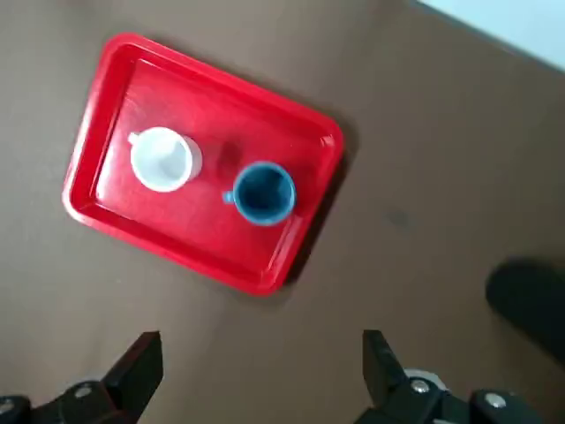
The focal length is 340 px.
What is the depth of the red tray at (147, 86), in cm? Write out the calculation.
True size ≈ 33.1 cm
Edge pixels: (83, 117), (312, 216)
Size in pixels = √((312 − 83)² + (216 − 117)²) = 249 px
Depth = focal length × true size / size in pixels = 340 × 33.1 / 249 = 45.2 cm
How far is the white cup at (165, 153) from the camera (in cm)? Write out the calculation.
True size ≈ 7.8 cm
Edge pixels: (162, 127), (170, 191)
Size in pixels = √((170 − 162)² + (191 − 127)²) = 64 px
Depth = focal length × true size / size in pixels = 340 × 7.8 / 64 = 41.4 cm
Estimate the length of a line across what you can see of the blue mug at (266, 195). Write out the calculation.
True size ≈ 7.8 cm
Edge pixels: (239, 173), (289, 214)
Size in pixels = √((289 − 239)² + (214 − 173)²) = 65 px
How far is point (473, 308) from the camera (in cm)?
50.6
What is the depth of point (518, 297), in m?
0.434
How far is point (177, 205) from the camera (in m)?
0.495
